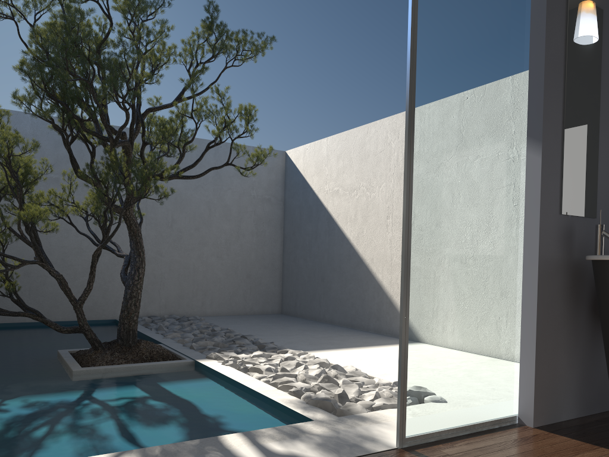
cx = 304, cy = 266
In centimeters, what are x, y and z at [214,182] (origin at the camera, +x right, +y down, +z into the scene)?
(-141, -132, 826)

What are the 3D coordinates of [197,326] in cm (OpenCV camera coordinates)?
(-137, 77, 676)

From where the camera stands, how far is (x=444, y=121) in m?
2.70

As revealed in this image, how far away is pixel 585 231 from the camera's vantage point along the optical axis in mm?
3174

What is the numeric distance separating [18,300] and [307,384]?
2579 mm

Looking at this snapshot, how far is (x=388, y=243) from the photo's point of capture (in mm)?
6601

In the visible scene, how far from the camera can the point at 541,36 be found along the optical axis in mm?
2952

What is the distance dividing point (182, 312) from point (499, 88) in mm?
6136

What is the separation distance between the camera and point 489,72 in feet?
9.41

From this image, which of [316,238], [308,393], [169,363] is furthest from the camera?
[316,238]

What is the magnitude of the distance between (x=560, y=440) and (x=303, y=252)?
5.88 m

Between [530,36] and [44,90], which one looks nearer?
[530,36]

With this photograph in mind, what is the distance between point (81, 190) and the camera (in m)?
7.25

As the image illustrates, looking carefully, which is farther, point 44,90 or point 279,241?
point 279,241

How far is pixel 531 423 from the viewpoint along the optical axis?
117 inches

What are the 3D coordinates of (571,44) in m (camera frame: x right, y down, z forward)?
(1.54, -1.28, 3.04)

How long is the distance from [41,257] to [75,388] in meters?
1.07

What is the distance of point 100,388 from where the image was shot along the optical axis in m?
3.77

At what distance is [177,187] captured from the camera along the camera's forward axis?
26.1 ft

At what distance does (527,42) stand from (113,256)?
611cm

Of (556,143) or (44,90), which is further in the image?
(44,90)

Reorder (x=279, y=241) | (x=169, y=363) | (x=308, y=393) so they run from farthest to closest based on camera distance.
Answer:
1. (x=279, y=241)
2. (x=169, y=363)
3. (x=308, y=393)

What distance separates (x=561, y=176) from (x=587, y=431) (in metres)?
1.44
